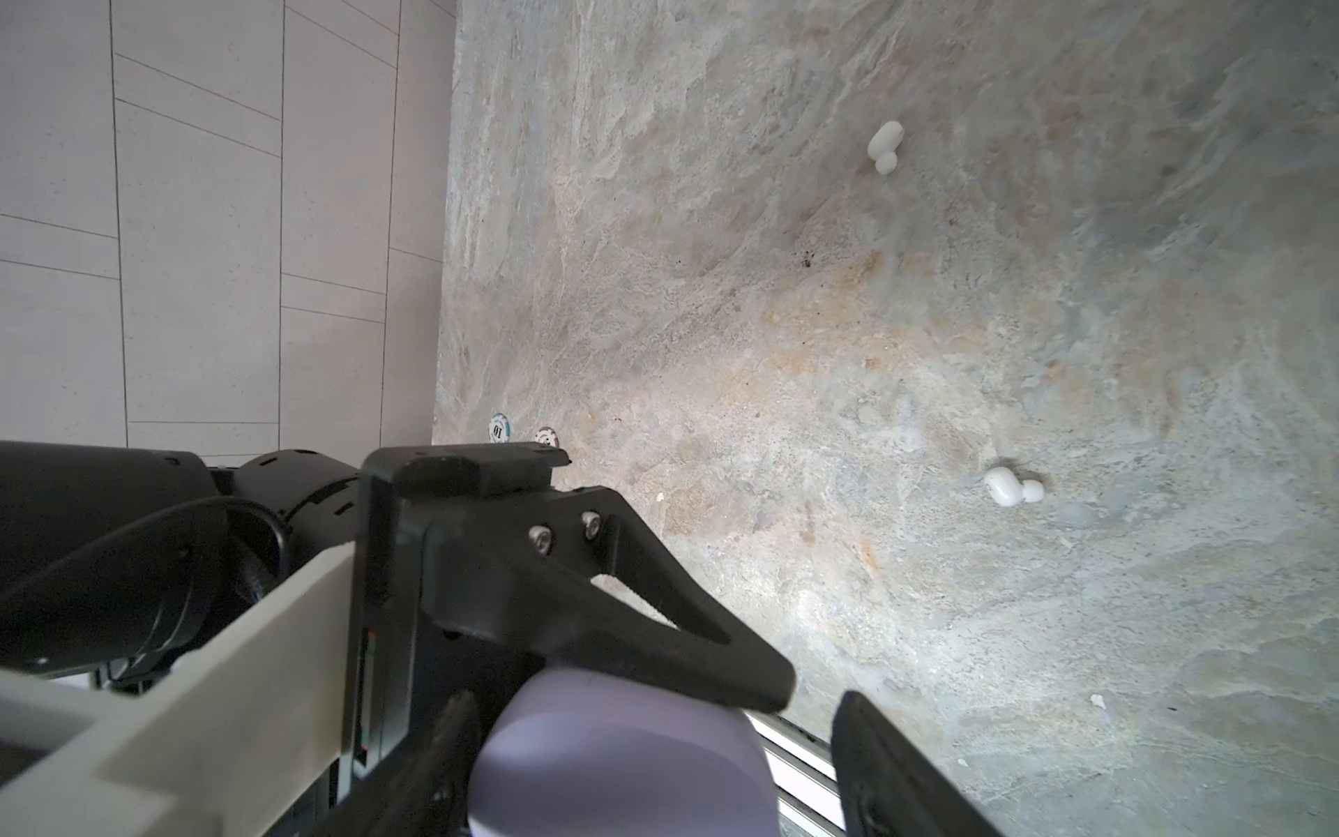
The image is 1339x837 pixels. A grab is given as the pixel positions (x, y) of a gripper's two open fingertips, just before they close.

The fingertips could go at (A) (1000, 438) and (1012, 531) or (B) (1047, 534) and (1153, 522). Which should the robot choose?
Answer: A

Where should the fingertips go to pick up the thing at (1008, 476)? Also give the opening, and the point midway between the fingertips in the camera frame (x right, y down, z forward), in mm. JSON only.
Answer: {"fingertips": [[1011, 448], [1016, 522]], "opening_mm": 40, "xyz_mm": [213, 18, 270]}

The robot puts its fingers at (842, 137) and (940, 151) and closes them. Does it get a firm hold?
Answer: Yes

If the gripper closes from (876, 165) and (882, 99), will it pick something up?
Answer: No

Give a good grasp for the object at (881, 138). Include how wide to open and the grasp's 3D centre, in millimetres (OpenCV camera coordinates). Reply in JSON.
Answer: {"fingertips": [[858, 146], [917, 150]], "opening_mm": 38, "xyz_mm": [157, -185, 304]}

